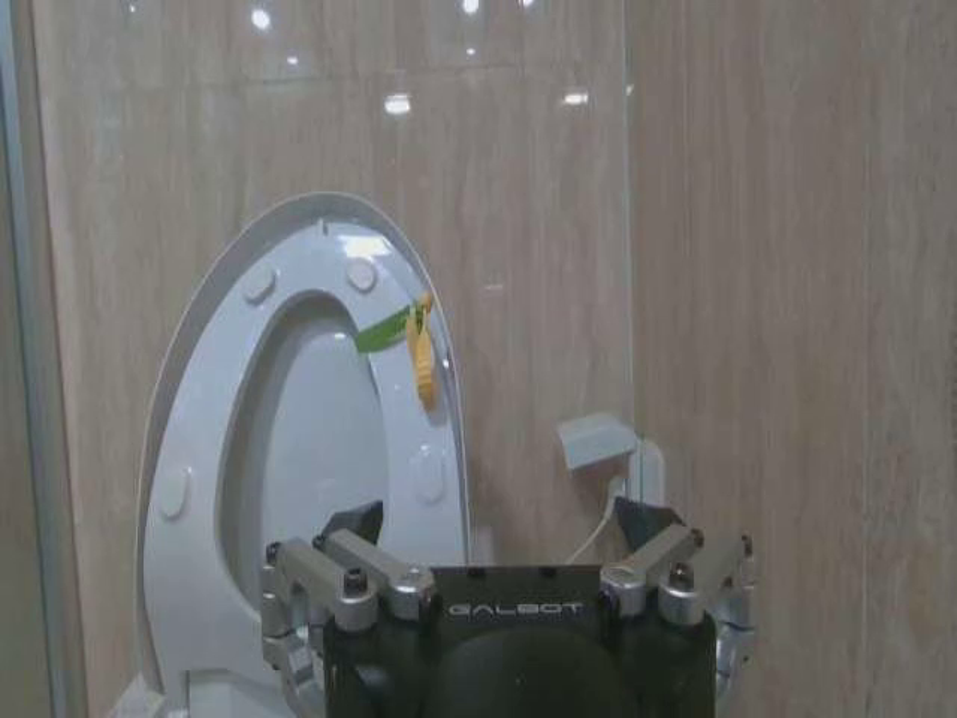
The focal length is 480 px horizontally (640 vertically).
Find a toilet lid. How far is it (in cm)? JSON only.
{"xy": [323, 430], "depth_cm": 62.4}
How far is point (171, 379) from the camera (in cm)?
58.7
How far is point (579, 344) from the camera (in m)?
0.89
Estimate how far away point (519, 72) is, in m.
0.89
